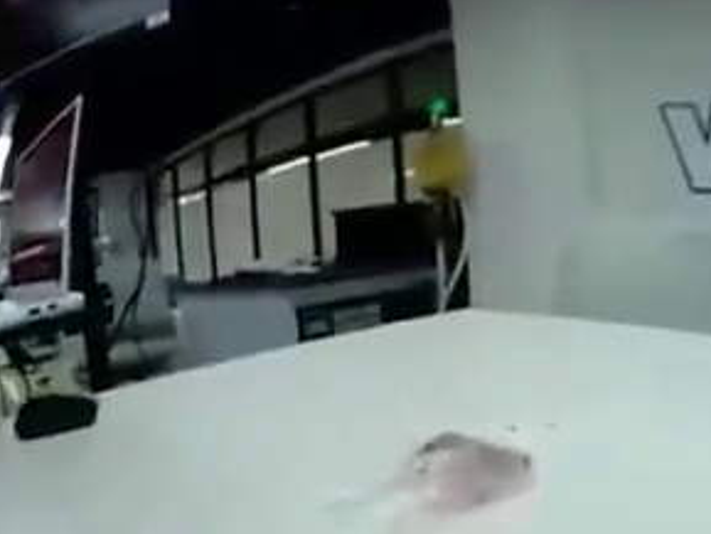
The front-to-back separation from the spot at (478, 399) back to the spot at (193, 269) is 5.27 m.
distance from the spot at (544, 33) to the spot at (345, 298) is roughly 1.82 m
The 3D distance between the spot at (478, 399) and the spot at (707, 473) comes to 0.25 m.
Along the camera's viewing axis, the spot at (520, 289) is 2.66 m out.
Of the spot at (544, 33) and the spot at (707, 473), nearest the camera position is the spot at (707, 473).
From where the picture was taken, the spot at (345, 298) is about 2.45 m away.
